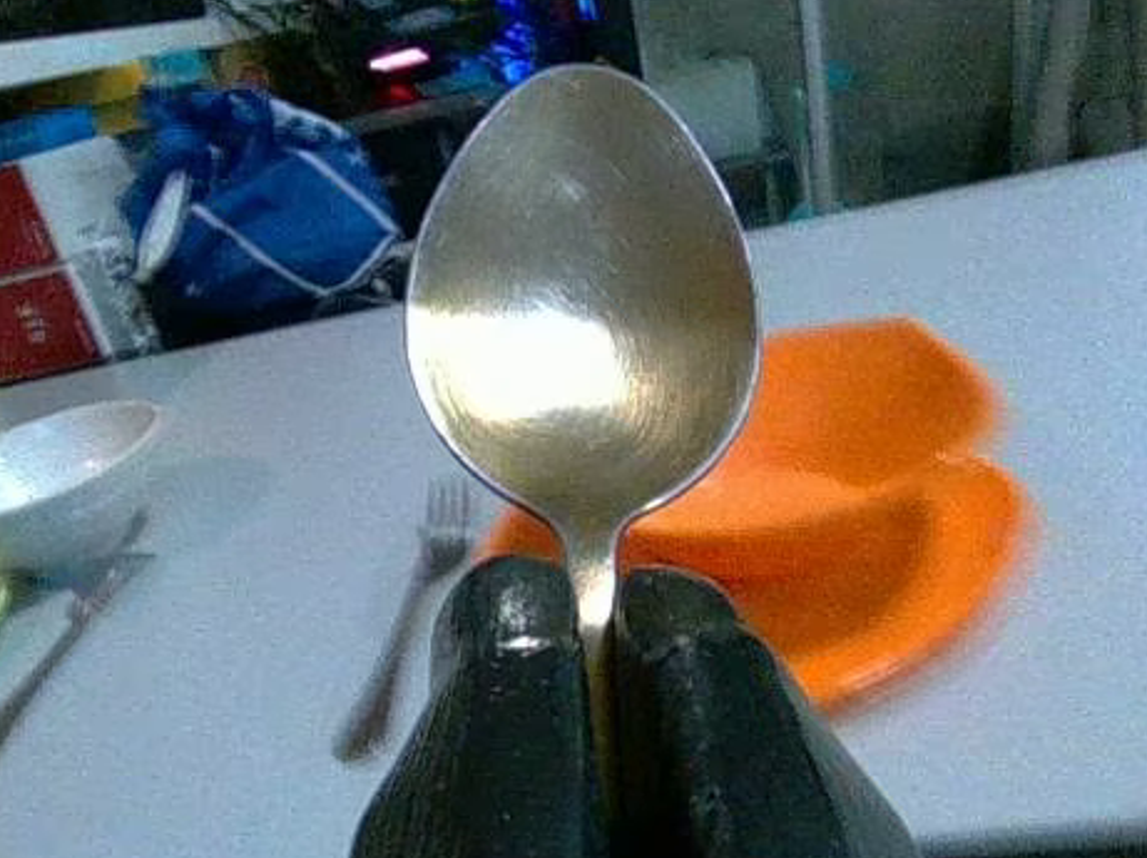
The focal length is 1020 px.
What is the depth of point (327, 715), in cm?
38.1
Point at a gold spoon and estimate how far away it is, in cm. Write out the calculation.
Location: (583, 341)
Endpoints: (490, 484), (754, 362)
Apparent span = √((754 − 490)² + (484 − 362)²) = 291 px
Actual span ≈ 3.5 cm
Distance from the camera = focal length × actual span / apparent span = 1020 × 3.5 / 291 = 12.3 cm
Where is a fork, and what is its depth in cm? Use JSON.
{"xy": [399, 625], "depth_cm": 42.2}
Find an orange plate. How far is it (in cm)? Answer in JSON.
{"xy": [934, 588], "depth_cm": 33.4}
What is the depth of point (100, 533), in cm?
54.9
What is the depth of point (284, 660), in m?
0.422
